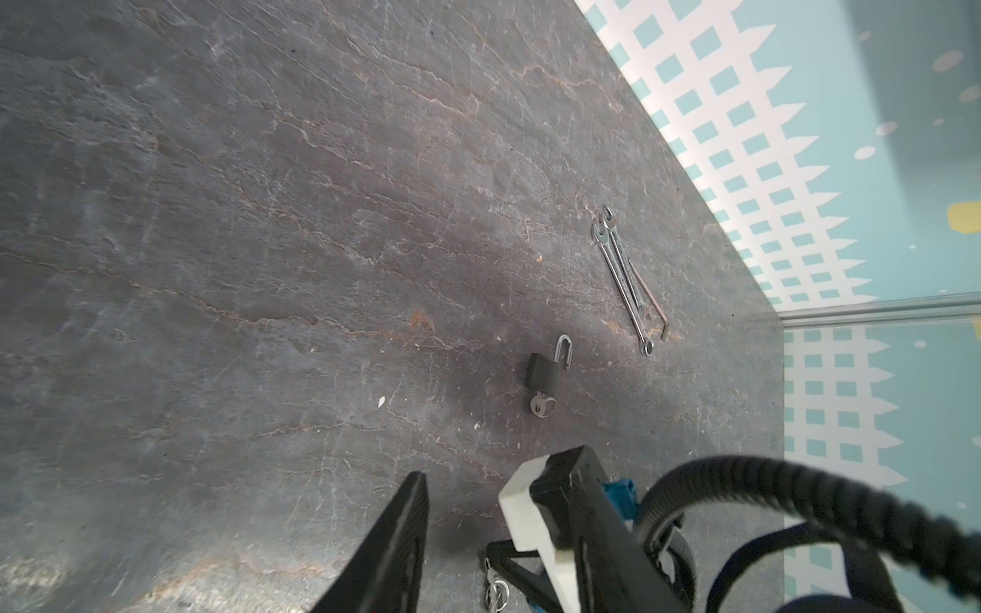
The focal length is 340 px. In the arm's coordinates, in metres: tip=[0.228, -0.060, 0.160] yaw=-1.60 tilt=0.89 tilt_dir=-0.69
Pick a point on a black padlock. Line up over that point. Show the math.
Black padlock: pixel (544, 372)
Where the gripper would land: (344, 425)
Gap right in the image ~ 0.168 m
Gap up in the image ~ 0.029 m
Image right, in the arm's axes = (cos(yaw), sin(yaw)) = (cos(-1.60), sin(-1.60)) = (-0.029, -1.000)
Image up, in the arm's axes = (-sin(yaw), cos(yaw)) = (1.000, -0.029)
Move = gap right * image right + gap up * image up = 0.168 * (-0.029, -1.000) + 0.029 * (1.000, -0.029) = (0.024, -0.169) m
Goal = tip + move = (0.228, -0.060) + (0.024, -0.169) = (0.252, -0.229) m
Distance to move = sqrt(0.024**2 + (-0.169)**2) = 0.171 m
Lined up before moving (within 0.02 m)? 0.171 >= 0.02, so no
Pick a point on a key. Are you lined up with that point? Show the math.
Key: pixel (542, 406)
Where the gripper would land: (344, 425)
Gap right in the image ~ 0.168 m
Gap up in the image ~ 0.000 m
Image right, in the arm's axes = (cos(yaw), sin(yaw)) = (cos(-1.60), sin(-1.60)) = (-0.029, -1.000)
Image up, in the arm's axes = (-sin(yaw), cos(yaw)) = (1.000, -0.029)
Move = gap right * image right + gap up * image up = 0.168 * (-0.029, -1.000) + 0.000 * (1.000, -0.029) = (-0.005, -0.168) m
Goal = tip + move = (0.228, -0.060) + (-0.005, -0.168) = (0.223, -0.228) m
Distance to move = sqrt((-0.005)**2 + (-0.168)**2) = 0.168 m
Lined up (within 0.02 m)? 0.168 >= 0.02, so no
